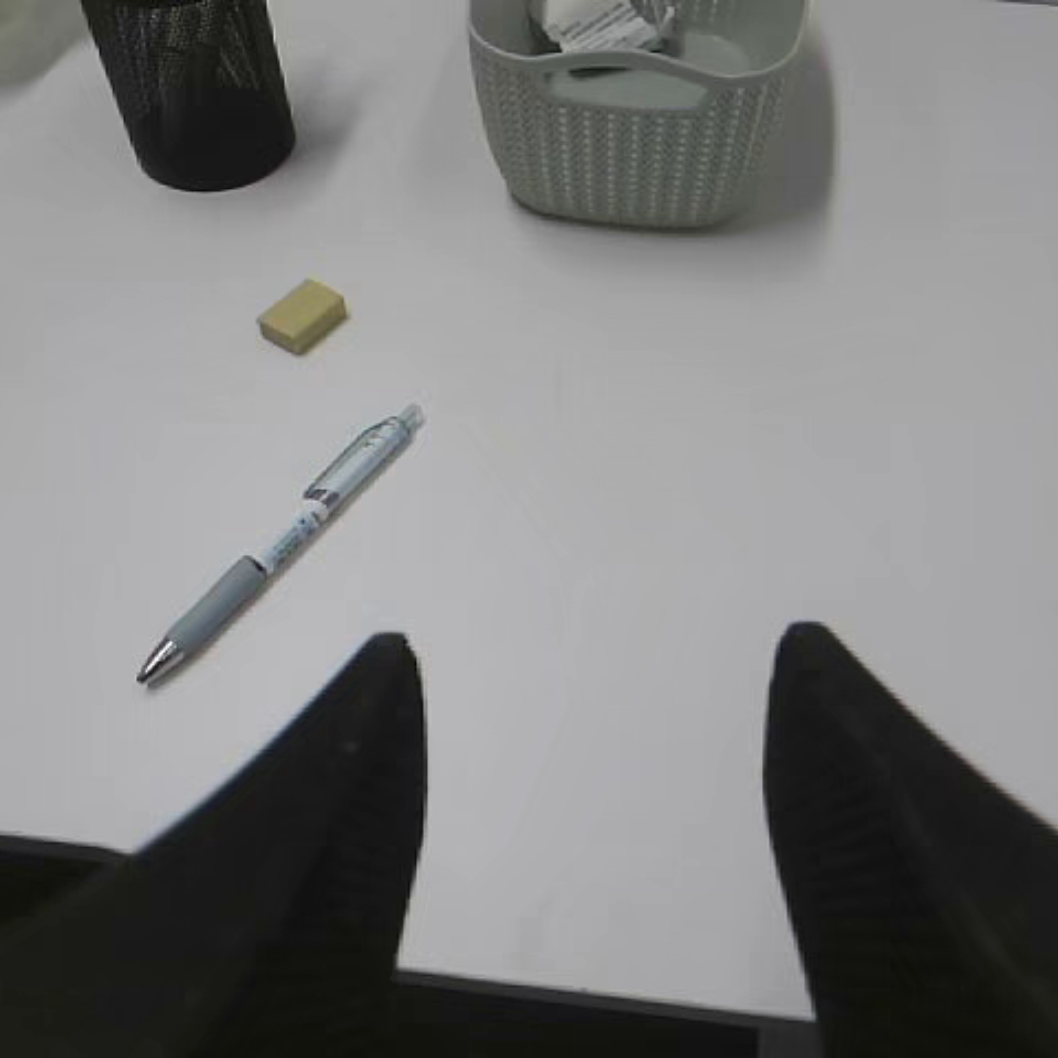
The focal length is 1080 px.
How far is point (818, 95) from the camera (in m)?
0.59
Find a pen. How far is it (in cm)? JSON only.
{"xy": [281, 545], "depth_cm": 39.8}
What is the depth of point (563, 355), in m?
0.47
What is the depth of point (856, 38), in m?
0.62
